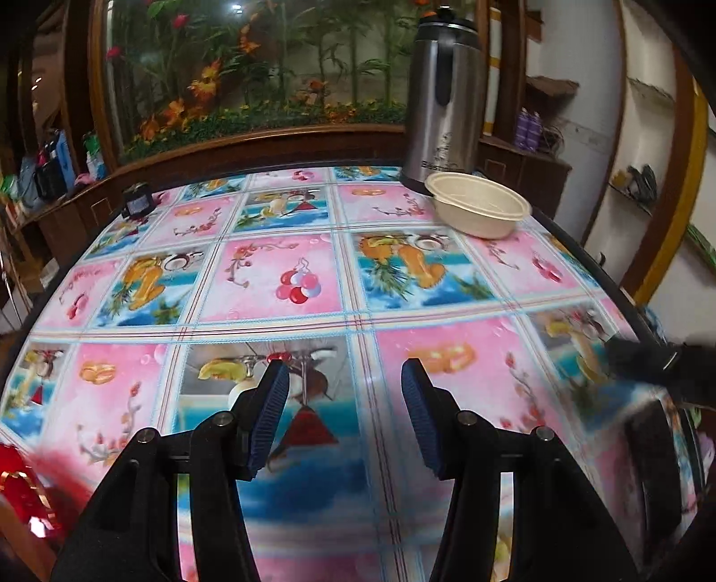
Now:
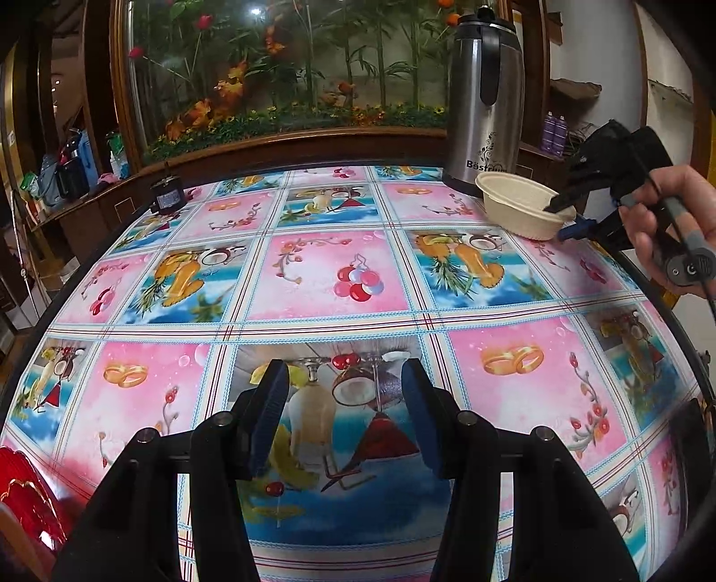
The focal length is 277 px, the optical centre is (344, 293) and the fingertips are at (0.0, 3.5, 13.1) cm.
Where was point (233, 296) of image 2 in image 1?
[189, 300]
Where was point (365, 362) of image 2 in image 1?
[296, 360]
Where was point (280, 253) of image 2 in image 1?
[233, 258]
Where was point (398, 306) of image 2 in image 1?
[331, 308]
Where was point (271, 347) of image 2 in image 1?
[216, 346]
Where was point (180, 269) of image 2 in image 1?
[145, 274]
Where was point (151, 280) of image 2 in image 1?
[120, 285]
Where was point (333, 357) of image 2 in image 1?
[268, 355]
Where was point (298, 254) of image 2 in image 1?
[248, 258]
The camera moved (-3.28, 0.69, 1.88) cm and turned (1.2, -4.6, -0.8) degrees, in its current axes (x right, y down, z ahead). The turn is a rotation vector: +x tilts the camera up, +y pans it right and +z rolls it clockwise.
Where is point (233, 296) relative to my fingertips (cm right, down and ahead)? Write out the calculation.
Same point in image 1: (189, 300)
Lens distortion: too large to triangulate
Depth by eye ≈ 22.5 cm
Right of the camera ≈ -9.6 cm
Down from the camera ≈ 0.2 cm
Offset = (right, down, depth) - fingertips = (-9.6, 0.2, 22.5) - (0.0, 3.5, 13.1) = (-9.6, -3.3, 9.4) cm
Between the fingers? no
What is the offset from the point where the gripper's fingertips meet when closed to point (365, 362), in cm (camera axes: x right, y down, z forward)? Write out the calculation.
Same point in image 1: (296, 360)
Lens distortion: small
Corrected for the turn = (296, 360) rotated by (-1.2, 4.6, 0.8) degrees = (317, 365)
Parallax in x = 317 - 365 = -48 px
Pixels from centre = 317 - 344 = -27 px
Depth = (focal length × move right - pixels from centre × move ahead) / parallax = (277 × (-3.28) - (-27) × 1.88) / (-48) = (-908.56 - (-50.76)) / (-48) = -857.8 / (-48) = 17.9 cm
Right of the camera = (x - centre x) × depth / focal length = (365 - 344) × 17.9 / 277 = 1.4 cm
Down from the camera = (y - centre y) × depth / focal length = (362 - 293) × 17.9 / 277 = 4.5 cm
Offset = (right, down, depth) - fingertips = (1.4, 4.5, 17.9) - (0.0, 3.5, 13.1) = (1.4, 1.0, 4.8) cm
Between the fingers? no
